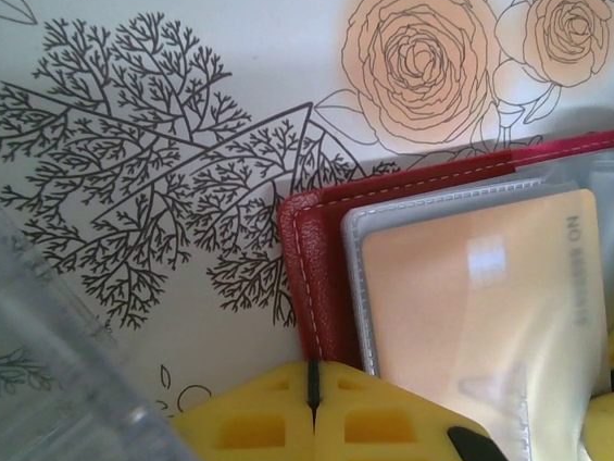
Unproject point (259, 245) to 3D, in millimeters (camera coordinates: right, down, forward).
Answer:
(-10, 3, 91)

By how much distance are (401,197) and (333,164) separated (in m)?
0.017

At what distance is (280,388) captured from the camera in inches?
3.08

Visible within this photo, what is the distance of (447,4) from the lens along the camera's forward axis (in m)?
0.096

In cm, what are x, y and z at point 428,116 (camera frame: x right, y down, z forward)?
(2.8, -2.6, 9.8)

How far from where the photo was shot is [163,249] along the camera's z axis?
0.086 m

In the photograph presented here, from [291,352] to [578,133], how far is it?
0.092m

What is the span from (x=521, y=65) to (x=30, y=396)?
130 mm

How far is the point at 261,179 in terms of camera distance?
89mm

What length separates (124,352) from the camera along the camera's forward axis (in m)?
0.086

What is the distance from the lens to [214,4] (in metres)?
0.083

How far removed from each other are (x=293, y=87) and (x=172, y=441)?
69 millimetres

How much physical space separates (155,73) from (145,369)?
0.195 feet

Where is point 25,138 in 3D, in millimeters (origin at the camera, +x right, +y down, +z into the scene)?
(-52, -17, 77)

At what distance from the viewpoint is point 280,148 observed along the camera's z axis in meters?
0.090

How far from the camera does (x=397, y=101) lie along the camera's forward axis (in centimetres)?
9.5

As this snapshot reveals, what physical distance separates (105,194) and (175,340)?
0.033 metres

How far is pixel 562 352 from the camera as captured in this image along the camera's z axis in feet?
0.312
